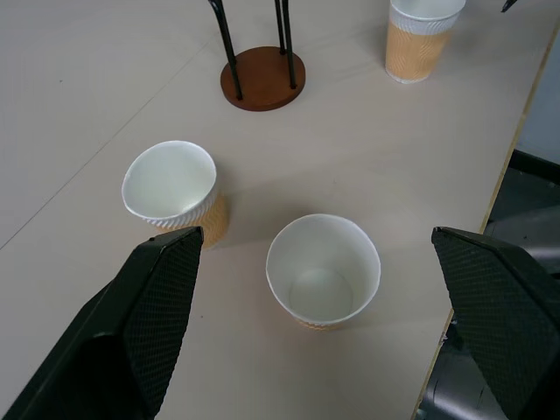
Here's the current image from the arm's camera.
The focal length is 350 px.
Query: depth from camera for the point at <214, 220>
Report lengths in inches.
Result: approx. 11.7 inches
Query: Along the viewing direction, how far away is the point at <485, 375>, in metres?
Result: approx. 0.078 metres
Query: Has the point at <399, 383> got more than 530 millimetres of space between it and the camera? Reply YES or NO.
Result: NO
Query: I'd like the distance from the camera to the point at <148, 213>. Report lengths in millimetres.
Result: approx. 278 millimetres
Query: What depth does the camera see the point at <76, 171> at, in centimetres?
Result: approx. 39.3 centimetres
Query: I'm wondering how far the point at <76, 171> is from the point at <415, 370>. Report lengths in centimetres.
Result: approx. 40.2 centimetres
